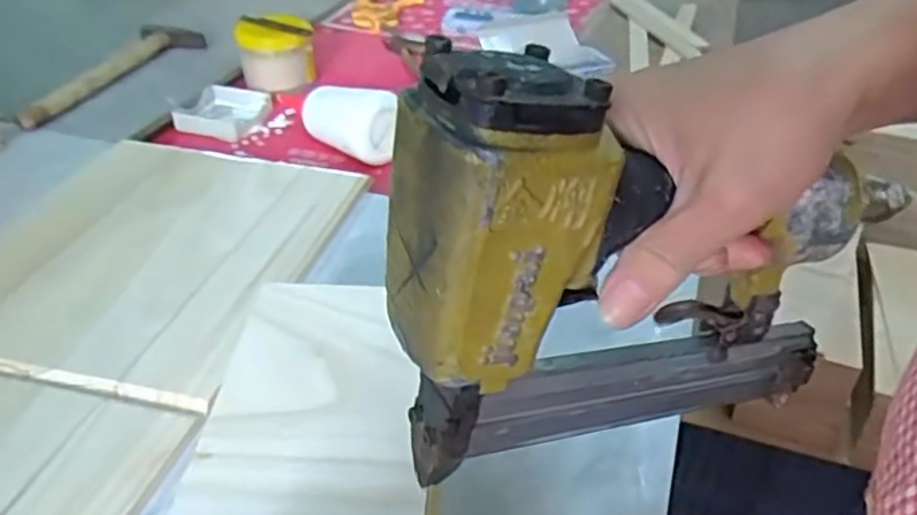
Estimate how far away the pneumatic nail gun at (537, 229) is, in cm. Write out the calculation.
Opposite edges: (389, 207), (906, 207)
Physical size ~ 19.7 cm
Size in the image = 906 - 389 = 517 px
Focal length ~ 750 px
Distance from the camera = focal length * physical size / size in the image = 750 * 19.7 / 517 = 28.6 cm
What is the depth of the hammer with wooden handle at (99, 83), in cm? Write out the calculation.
Opposite edges: (16, 121), (202, 33)
Physical size ~ 20.8 cm
Size in the image = sqrt((202 - 16)**2 + (121 - 33)**2) = 206 px
Distance from the camera = focal length * physical size / size in the image = 750 * 20.8 / 206 = 75.7 cm
